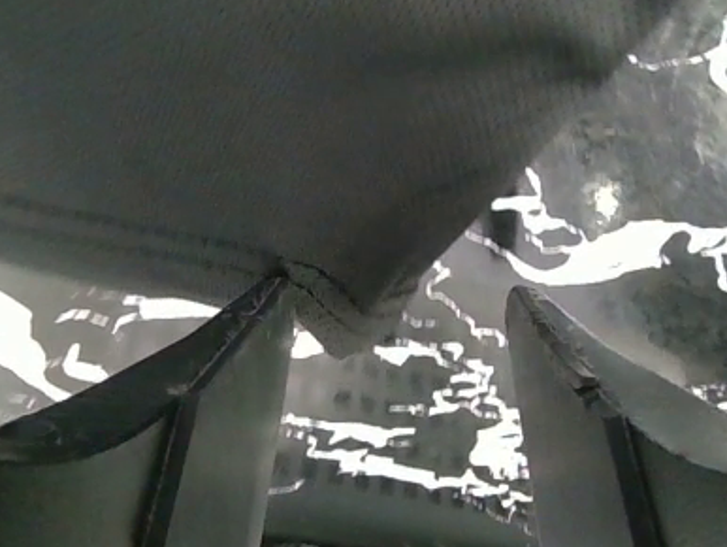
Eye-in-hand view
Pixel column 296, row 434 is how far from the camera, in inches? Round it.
about 8 in
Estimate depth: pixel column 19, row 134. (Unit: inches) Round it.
about 5 in
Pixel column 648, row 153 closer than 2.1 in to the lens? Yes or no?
no
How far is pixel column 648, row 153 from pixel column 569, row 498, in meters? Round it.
about 0.07 m
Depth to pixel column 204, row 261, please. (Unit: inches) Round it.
about 6 in
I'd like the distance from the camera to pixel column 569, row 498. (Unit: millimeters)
about 99 mm
